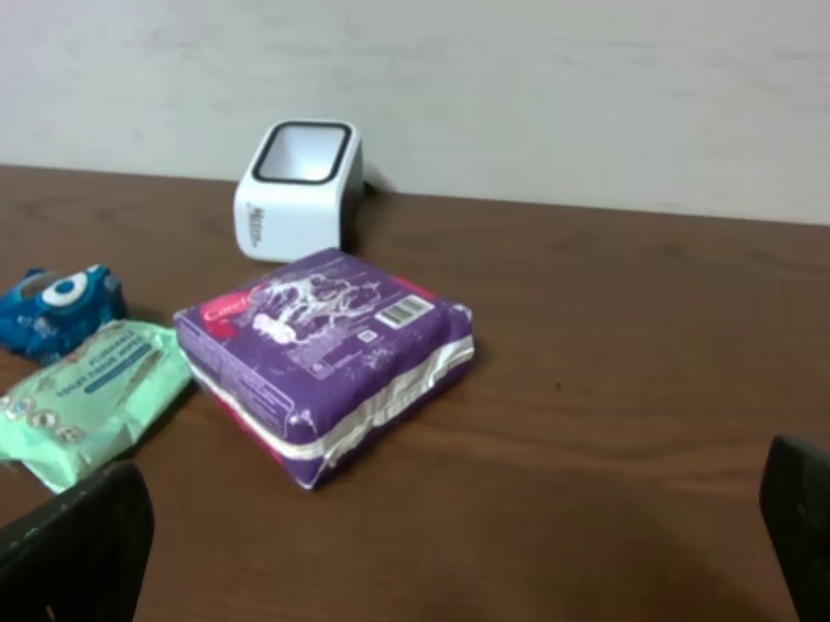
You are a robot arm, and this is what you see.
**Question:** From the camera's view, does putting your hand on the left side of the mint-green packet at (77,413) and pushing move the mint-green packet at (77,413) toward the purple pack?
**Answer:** yes

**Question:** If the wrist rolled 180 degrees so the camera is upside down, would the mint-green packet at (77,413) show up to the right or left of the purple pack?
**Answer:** right

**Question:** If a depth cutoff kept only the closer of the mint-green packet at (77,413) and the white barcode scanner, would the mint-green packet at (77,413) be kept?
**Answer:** yes

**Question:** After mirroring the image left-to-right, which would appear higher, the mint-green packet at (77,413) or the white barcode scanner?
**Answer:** the white barcode scanner

